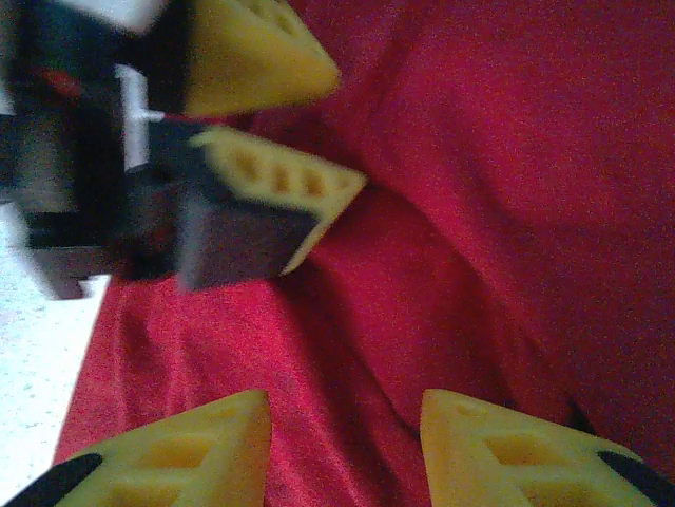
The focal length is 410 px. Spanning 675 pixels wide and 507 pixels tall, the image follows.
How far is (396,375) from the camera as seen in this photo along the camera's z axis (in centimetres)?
13.7

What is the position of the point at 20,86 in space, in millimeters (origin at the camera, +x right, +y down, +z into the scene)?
(-71, -38, 91)

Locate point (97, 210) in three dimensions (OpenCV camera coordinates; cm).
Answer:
(-6.1, -1.2, 10.3)

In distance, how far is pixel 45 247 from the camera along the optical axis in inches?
3.80

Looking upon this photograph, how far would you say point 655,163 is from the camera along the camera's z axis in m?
0.116

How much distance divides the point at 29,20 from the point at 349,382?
0.433 feet

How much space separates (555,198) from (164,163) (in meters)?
0.110

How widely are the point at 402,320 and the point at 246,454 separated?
80mm

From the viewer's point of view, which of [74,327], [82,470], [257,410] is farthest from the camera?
[74,327]

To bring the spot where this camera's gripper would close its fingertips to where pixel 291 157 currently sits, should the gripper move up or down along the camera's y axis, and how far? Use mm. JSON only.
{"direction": "up", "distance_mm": 63}

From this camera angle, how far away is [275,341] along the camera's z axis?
0.152 m

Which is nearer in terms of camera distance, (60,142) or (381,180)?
(60,142)

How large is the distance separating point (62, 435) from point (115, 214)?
0.201m

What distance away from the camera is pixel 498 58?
143 mm

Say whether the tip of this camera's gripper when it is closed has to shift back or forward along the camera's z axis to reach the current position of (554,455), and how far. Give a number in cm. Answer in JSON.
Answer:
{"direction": "back", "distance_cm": 2.8}

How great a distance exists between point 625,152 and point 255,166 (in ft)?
0.350

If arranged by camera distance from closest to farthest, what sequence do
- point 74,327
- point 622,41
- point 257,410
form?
1. point 257,410
2. point 622,41
3. point 74,327

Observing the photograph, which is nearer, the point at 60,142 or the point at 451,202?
the point at 60,142

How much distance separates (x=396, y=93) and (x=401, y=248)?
0.063 meters

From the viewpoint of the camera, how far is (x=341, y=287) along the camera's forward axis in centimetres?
15.5

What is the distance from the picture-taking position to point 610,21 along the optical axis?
0.129 m

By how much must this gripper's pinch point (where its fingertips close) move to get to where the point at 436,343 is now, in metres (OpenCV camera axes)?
(0.030, -0.007, 0.042)

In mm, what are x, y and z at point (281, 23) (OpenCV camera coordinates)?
(-21, -85, 148)

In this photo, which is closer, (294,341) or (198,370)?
(294,341)

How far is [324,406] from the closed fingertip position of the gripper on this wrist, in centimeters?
4.5

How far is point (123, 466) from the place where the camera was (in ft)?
0.199

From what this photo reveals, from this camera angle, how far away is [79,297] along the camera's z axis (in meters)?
0.125
